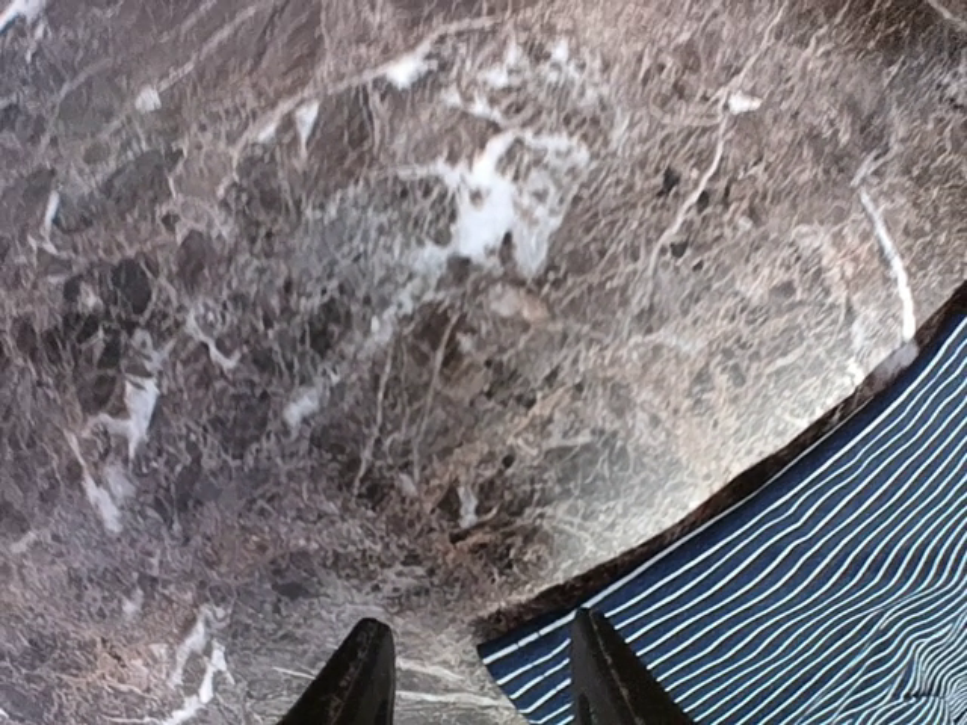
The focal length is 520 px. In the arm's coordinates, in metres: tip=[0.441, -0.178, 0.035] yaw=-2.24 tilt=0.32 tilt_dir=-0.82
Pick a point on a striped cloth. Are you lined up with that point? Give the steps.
Striped cloth: pixel (813, 604)
Spot straight below the gripper: (478, 595)
Offset right in the image ≈ 0.095 m
Offset up in the image ≈ -0.018 m
Image right, in the arm's axes = (cos(yaw), sin(yaw)) = (cos(-2.24), sin(-2.24)) = (-0.620, -0.784)
Image up, in the arm's axes = (-sin(yaw), cos(yaw)) = (0.784, -0.620)
Move = offset right × image right + offset up × image up = 0.095 × (-0.620, -0.784) + (-0.018) × (0.784, -0.620) = (-0.073, -0.063) m
Target = tip + move = (0.441, -0.178) + (-0.073, -0.063) = (0.368, -0.241) m
Distance to move = √((-0.073)² + (-0.063)²) = 0.096 m
Lined up (within 0.02 m)? 0.096 ≥ 0.02, so no
